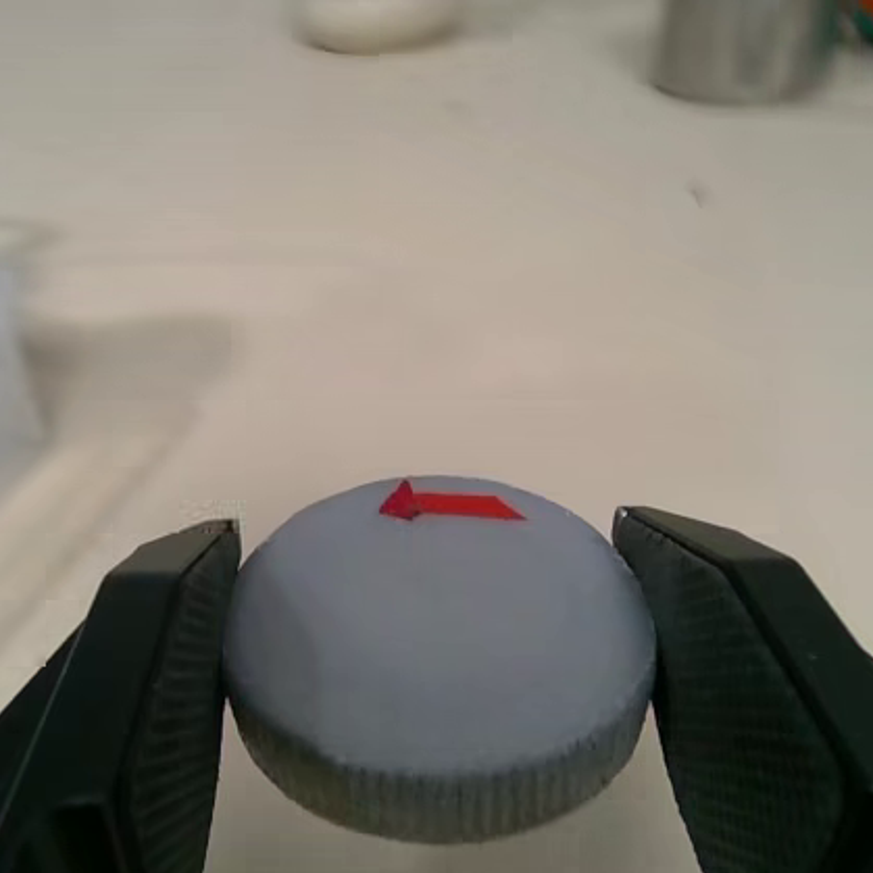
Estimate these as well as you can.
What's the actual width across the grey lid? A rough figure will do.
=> 4 cm.
